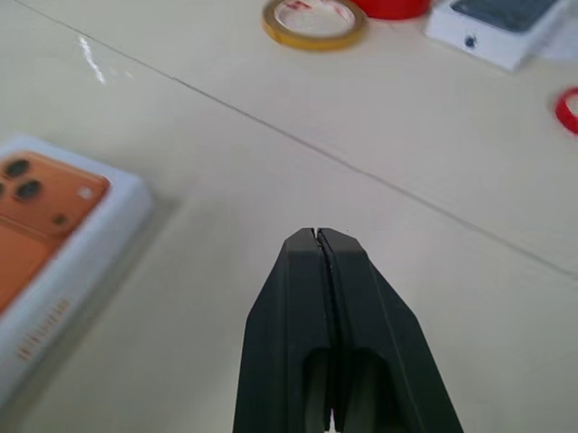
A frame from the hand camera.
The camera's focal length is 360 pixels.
1. Not the pixel distance, the real one: how far is the white box at pixel x=62, y=270 from pixel x=37, y=384?
Around 57 millimetres
2. From the camera, how far is pixel x=405, y=314?
Around 66 millimetres
3. Am I right that pixel x=564, y=111 is closer to the camera than pixel x=57, y=195, or not?
No
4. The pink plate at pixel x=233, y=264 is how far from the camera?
Not in frame
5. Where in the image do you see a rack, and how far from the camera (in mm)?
Can't see any rack
